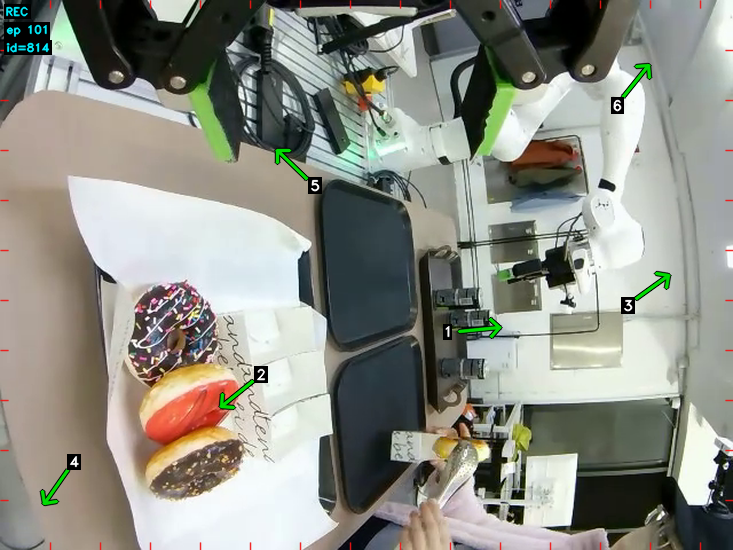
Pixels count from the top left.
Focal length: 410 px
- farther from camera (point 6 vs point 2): point 6
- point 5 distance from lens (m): 0.73
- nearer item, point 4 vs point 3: point 4
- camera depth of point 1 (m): 4.31
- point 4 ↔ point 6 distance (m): 5.47
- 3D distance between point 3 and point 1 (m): 1.97
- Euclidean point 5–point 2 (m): 0.53
